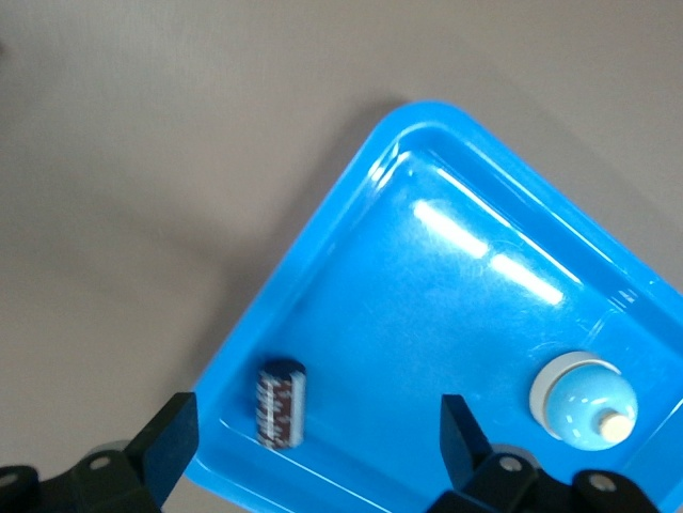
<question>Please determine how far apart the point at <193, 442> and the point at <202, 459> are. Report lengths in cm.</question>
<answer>distance from the point at <193, 442> to the point at <202, 459> is roughly 11.3 cm</answer>
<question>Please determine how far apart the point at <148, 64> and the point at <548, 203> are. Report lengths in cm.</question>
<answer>distance from the point at <148, 64> to the point at <548, 203> is roughly 23.2 cm</answer>
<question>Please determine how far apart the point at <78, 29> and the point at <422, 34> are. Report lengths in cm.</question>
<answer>distance from the point at <78, 29> to the point at <422, 34> is roughly 18.5 cm</answer>
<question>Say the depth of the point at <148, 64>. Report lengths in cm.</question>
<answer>The point at <148, 64> is at a depth of 22.2 cm.</answer>
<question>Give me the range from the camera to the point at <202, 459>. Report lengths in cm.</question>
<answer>The z-distance from the camera to the point at <202, 459> is 24.4 cm.</answer>
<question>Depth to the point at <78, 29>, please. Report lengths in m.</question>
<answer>Measured from the camera, the point at <78, 29> is 0.215 m away.</answer>
